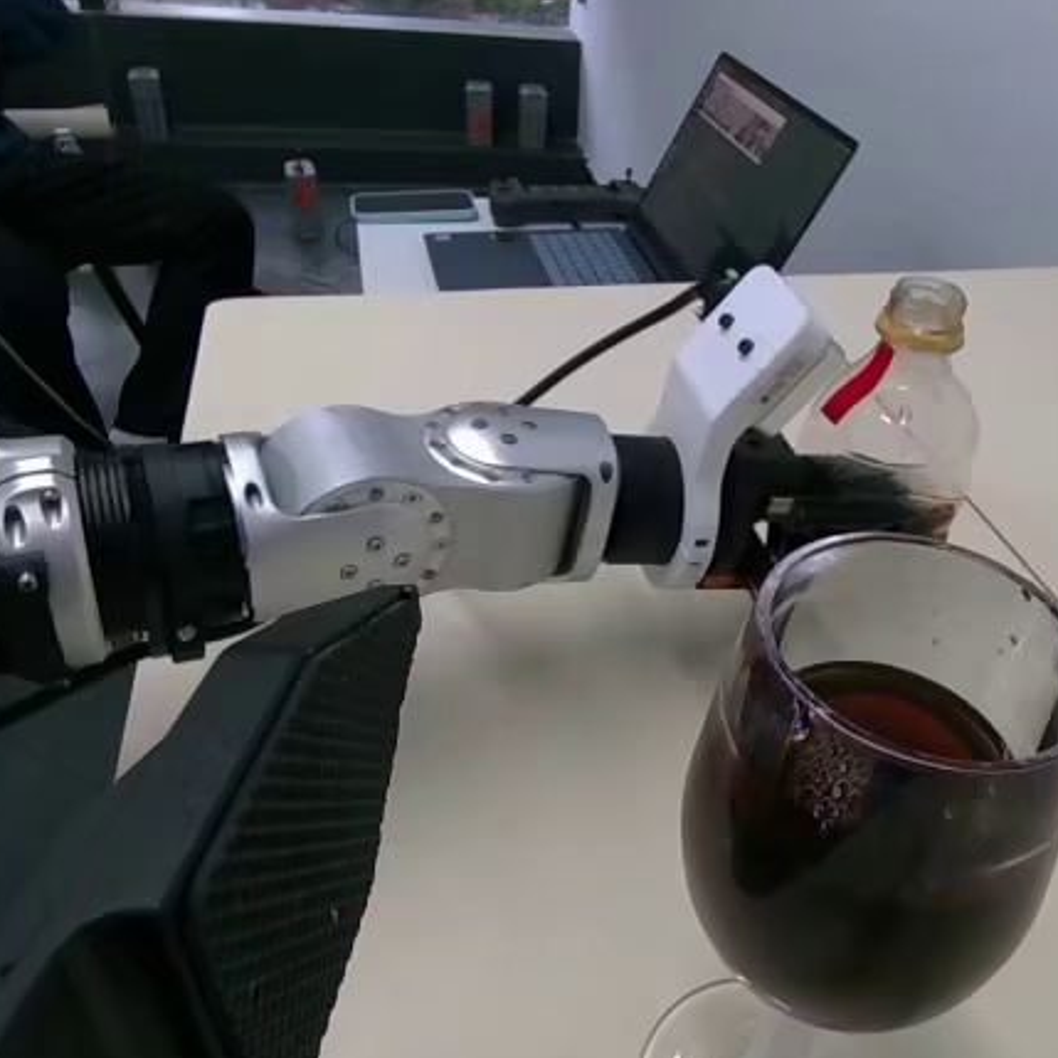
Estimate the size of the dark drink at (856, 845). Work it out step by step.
Actual span ≈ 7.2 cm
Edge pixels: (686, 789), (1037, 906)
Span in pixels = √((1037 - 686)² + (906 - 789)²) = 370 px
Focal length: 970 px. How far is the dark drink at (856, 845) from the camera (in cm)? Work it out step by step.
Depth = focal length · actual span / span in pixels = 970 · 7.2 / 370 = 18.9 cm
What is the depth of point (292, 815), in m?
0.069
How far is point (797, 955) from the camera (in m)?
0.184
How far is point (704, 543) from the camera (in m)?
0.351
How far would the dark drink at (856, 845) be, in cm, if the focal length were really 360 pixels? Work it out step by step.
Depth = focal length · actual span / span in pixels = 360 · 7.2 / 370 = 7.0 cm
